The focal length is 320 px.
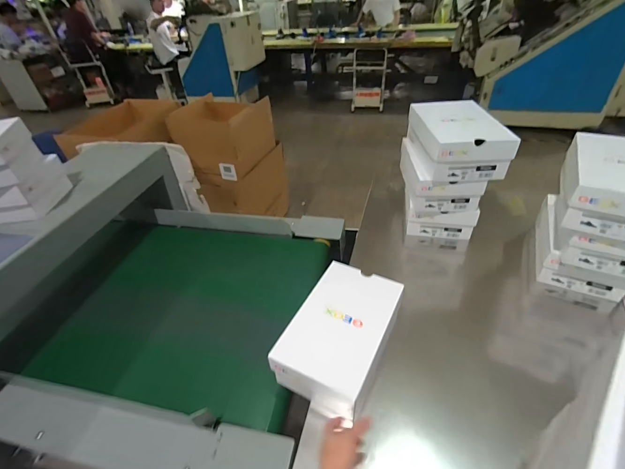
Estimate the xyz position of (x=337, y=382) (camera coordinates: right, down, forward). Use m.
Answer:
(0.046, 0.272, 0.582)

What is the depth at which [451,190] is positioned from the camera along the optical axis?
2.863ft

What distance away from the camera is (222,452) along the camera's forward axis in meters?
0.58

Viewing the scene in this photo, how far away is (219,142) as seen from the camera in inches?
67.09

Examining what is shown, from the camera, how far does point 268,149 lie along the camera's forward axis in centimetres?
201.1

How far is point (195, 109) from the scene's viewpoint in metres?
1.85

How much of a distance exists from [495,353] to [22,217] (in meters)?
1.43

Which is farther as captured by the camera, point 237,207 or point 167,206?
point 237,207

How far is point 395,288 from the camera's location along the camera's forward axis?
71.8cm

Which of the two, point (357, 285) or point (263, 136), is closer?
point (357, 285)

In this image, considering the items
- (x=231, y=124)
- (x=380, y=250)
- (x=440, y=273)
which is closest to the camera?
(x=440, y=273)

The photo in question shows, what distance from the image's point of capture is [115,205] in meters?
0.97

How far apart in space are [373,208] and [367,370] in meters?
0.78

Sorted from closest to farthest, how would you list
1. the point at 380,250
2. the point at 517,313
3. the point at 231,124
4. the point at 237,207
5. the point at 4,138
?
1. the point at 4,138
2. the point at 517,313
3. the point at 380,250
4. the point at 231,124
5. the point at 237,207

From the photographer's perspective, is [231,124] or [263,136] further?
[263,136]

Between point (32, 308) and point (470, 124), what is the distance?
51.27 inches

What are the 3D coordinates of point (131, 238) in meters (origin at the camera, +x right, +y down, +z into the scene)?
(-0.619, 0.015, 1.090)

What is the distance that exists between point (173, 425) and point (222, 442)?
13.2cm

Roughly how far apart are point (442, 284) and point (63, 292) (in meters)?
1.20

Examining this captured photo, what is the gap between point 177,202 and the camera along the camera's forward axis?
1225mm

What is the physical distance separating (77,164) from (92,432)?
0.81m

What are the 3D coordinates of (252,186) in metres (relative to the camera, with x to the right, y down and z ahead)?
(-0.363, -0.290, 1.938)

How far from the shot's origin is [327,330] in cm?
65.0
